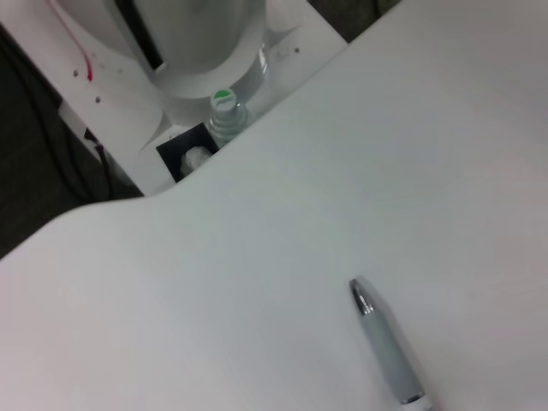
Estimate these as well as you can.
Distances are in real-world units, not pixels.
(1) How far off is the spot at pixel (x=348, y=215) from the spot at pixel (x=177, y=120)?
Solution: 56.8 cm
(2) need distance the spot at pixel (x=264, y=78) to the spot at pixel (x=85, y=75)
Solution: 28.2 cm
(3) How much distance separates the camera from the spot at pixel (x=264, y=78)?
Solution: 81.0 cm
(4) As seen in the photo, which lies farther from the camera: the spot at pixel (x=348, y=215) or the spot at pixel (x=85, y=75)?
Solution: The spot at pixel (x=85, y=75)
(5) Find the depth of the spot at pixel (x=106, y=86).
Solution: 80.8 cm
(6) Estimate the camera's range to the spot at pixel (x=327, y=122).
Solution: 26.0 cm
(7) The spot at pixel (x=177, y=120): more than 200 cm from the lens or not?
Solution: No
